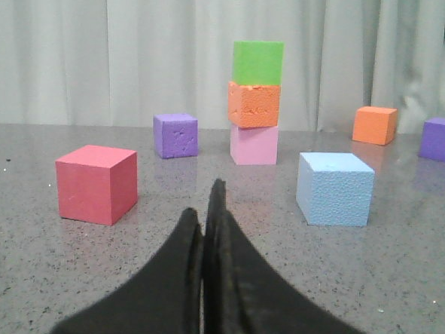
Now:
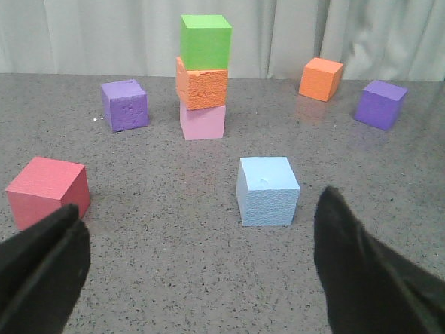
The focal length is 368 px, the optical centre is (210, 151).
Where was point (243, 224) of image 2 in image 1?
[308, 222]
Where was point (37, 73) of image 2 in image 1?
[94, 126]
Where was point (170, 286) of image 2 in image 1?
hidden
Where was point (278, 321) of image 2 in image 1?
[370, 304]
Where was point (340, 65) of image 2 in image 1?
[394, 109]
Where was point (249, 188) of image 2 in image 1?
[314, 170]
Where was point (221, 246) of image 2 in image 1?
[285, 238]
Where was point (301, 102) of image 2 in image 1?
[357, 145]
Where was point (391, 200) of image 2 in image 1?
out of view
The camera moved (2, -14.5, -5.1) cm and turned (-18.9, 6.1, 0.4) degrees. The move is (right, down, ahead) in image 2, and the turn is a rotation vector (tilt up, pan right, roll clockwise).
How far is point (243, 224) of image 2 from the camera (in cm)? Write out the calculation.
Match in image 1: (308, 222)
Lens distortion: small
Corrected for the turn = (308, 222) rotated by (18.9, -6.1, -0.4) degrees = (266, 99)
Disparity in y = 99 − 224 = -125 px
Pixels from centre = 99 − 151 = -52 px
Depth = (focal length × move down − pixels from centre × move ahead) ÷ disparity = (368 × (-14.5) − (-52) × (-5.1)) ÷ (-125) = (-5336 − 265.2) ÷ (-125) = -5601.2 ÷ (-125) = 44.8 cm
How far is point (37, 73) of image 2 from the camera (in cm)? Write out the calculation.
Match in image 1: (94, 126)
Lens distortion: small
Corrected for the turn = (94, 126) rotated by (18.9, -6.1, -0.4) degrees = (36, -7)
Disparity in y = -7 − 73 = -80 px
Pixels from centre = -7 − 151 = -158 px
Depth = (focal length × move down − pixels from centre × move ahead) ÷ disparity = (368 × (-14.5) − (-158) × (-5.1)) ÷ (-80) = (-5336 − 805.8) ÷ (-80) = -6141.8 ÷ (-80) = 76.8 cm
